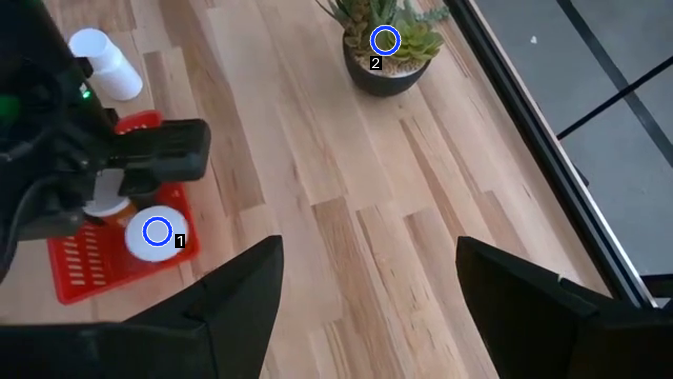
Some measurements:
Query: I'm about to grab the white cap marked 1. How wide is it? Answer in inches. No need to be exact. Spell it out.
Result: two inches
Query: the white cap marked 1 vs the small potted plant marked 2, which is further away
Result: the small potted plant
